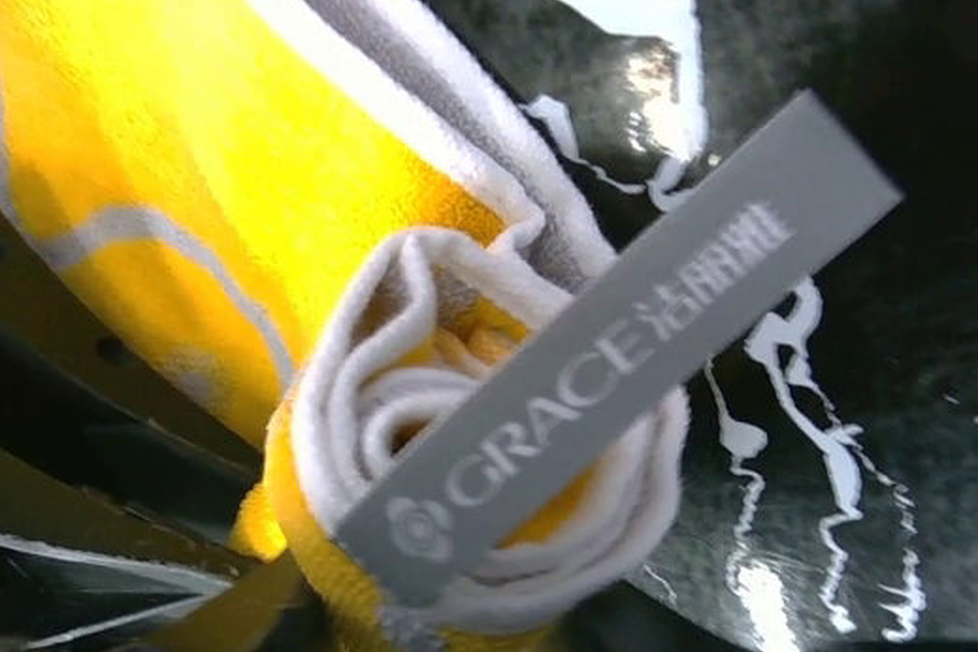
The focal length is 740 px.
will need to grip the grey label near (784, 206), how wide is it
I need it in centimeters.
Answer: 1.5 cm
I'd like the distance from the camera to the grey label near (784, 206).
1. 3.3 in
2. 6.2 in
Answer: 1
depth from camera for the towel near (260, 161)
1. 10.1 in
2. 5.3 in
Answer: 2
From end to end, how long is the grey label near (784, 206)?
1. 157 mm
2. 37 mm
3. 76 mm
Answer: 3
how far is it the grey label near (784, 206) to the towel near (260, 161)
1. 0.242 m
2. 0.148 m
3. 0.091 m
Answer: 3
